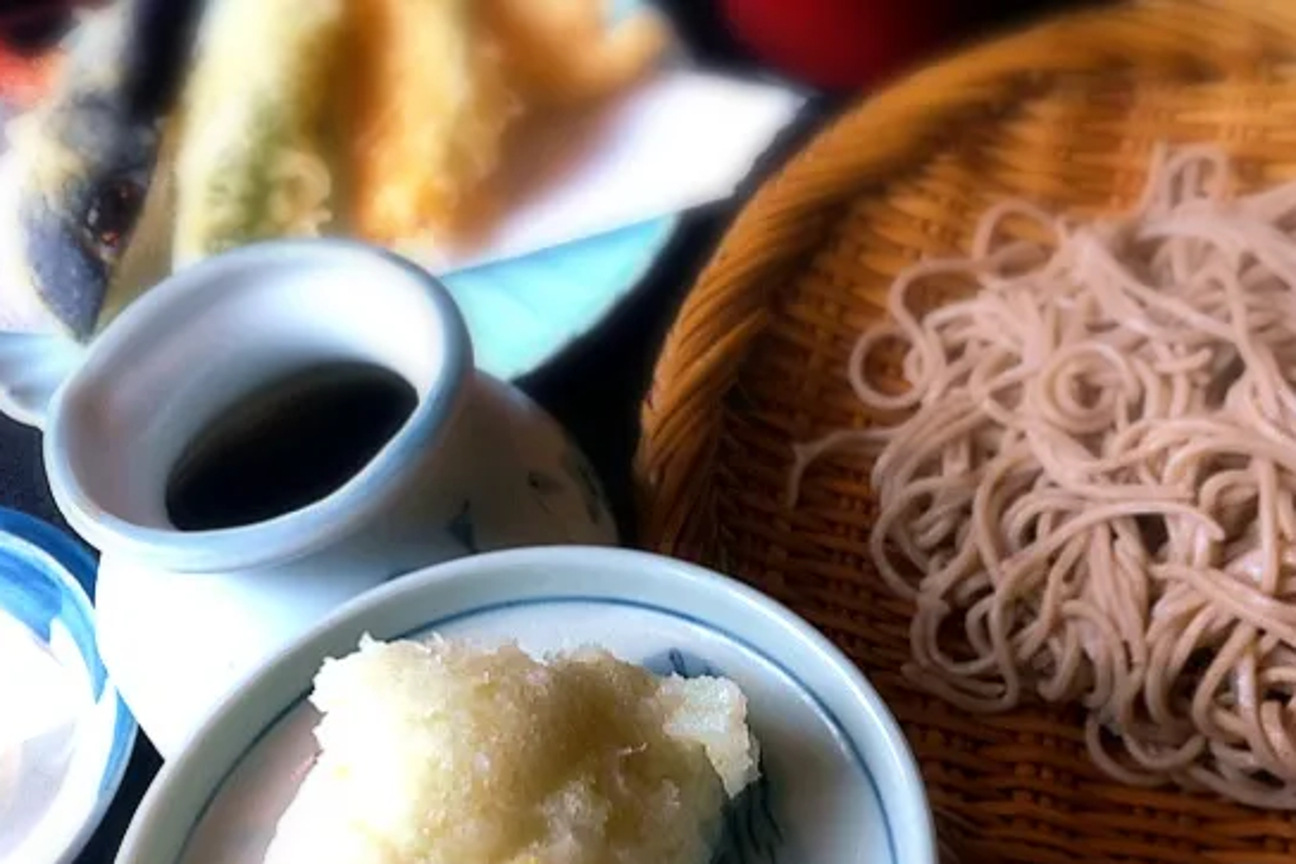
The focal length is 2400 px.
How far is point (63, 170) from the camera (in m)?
0.500
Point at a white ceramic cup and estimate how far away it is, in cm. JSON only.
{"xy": [313, 546], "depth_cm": 35.8}
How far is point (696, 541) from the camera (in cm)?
43.9
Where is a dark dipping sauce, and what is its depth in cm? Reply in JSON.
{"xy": [287, 446], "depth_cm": 39.5}
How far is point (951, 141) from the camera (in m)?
0.501
